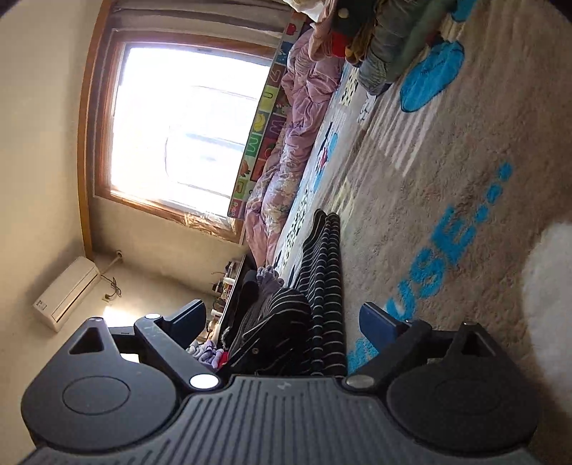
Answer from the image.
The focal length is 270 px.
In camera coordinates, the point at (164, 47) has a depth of 1.5 metres.
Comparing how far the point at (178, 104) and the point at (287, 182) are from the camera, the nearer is the point at (287, 182).
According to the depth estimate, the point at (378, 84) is 0.3 metres from the camera.
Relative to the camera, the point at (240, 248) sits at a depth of 2.3 metres.
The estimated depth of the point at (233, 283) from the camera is 2.1 metres.
